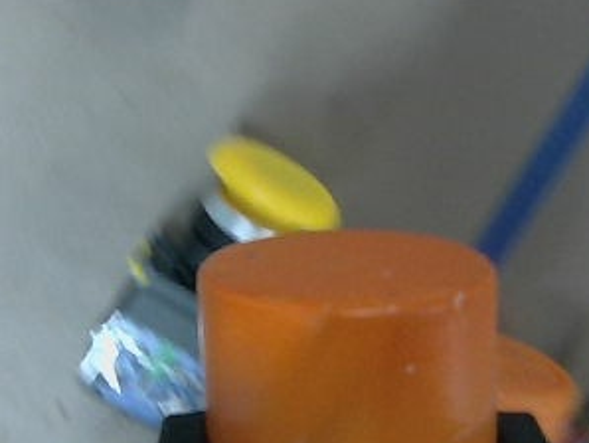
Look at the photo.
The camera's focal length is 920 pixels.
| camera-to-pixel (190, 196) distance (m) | 0.263 |
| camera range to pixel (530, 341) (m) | 0.274 |
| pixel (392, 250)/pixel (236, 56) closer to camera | pixel (392, 250) |
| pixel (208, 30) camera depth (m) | 0.249 |
